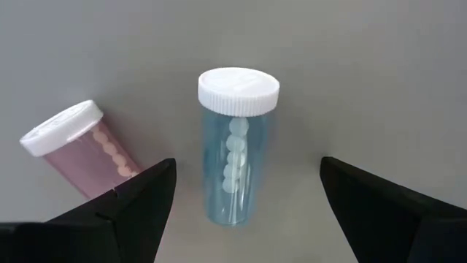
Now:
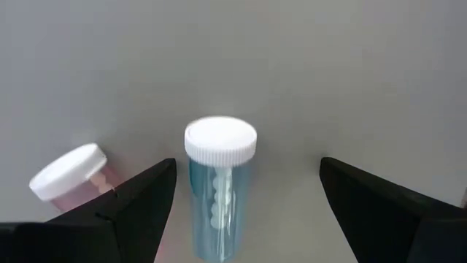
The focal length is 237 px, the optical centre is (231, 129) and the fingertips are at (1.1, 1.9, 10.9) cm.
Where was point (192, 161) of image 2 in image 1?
[206, 109]
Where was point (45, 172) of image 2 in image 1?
[38, 129]
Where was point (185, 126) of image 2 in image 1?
[198, 75]
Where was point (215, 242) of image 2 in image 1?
[227, 206]
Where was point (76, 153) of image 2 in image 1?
[71, 109]
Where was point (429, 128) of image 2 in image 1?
out of view
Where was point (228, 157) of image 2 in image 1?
[246, 106]
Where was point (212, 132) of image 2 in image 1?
[229, 79]
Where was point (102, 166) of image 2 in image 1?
[99, 124]
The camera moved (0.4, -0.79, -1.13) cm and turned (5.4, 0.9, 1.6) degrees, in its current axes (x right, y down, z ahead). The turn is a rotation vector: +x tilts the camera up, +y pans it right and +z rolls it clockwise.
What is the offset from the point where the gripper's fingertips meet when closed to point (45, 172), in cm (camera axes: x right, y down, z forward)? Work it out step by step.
In image 1: (38, 129)
Lens distortion: small
Corrected for the turn = (38, 129) rotated by (-5.4, -0.9, -1.6) degrees = (31, 157)
Shift in y = 157 - 172 = -15 px
Pixels from centre = 157 - 129 = 28 px
Depth = (focal length * move down - pixels from centre * move ahead) / shift = (237 * (-0.79) - 28 * (-1.13)) / (-15) = (-187.23 - (-31.64)) / (-15) = -155.59 / (-15) = 10.4 cm
Right of the camera = (x - centre x) * depth / focal length = (45 - 231) * 10.4 / 237 = -8.2 cm
Down from the camera = (y - centre y) * depth / focal length = (172 - 129) * 10.4 / 237 = 1.9 cm
From the fingertips = (right, down, depth) - fingertips = (-8.2, 1.9, 10.4) - (1.1, 1.9, 10.9) = (-9.3, 0.0, -0.5) cm
Between the fingers? no
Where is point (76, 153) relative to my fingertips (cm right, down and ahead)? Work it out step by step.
In image 1: (71, 109)
Lens distortion: small
Corrected for the turn = (71, 109) rotated by (-5.4, -0.9, -1.6) degrees = (66, 136)
Shift in y = 136 - 153 = -17 px
Pixels from centre = 136 - 129 = 7 px
Depth = (focal length * move down - pixels from centre * move ahead) / shift = (237 * (-0.79) - 7 * (-1.13)) / (-17) = (-187.23 - (-7.91)) / (-17) = -179.32 / (-17) = 10.5 cm
Right of the camera = (x - centre x) * depth / focal length = (76 - 231) * 10.5 / 237 = -6.9 cm
Down from the camera = (y - centre y) * depth / focal length = (153 - 129) * 10.5 / 237 = 1.1 cm
From the fingertips = (right, down, depth) - fingertips = (-6.9, 1.1, 10.5) - (1.1, 1.9, 10.9) = (-8.0, -0.8, -0.4) cm
Between the fingers? no
